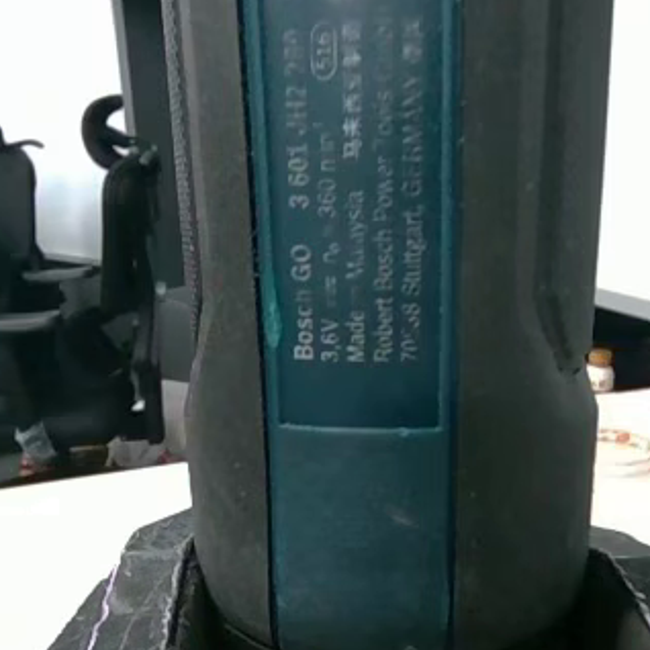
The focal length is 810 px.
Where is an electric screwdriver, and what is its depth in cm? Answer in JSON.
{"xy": [391, 121], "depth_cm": 5.7}
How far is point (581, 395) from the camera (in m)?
0.067
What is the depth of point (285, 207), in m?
0.060
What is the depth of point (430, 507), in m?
0.063
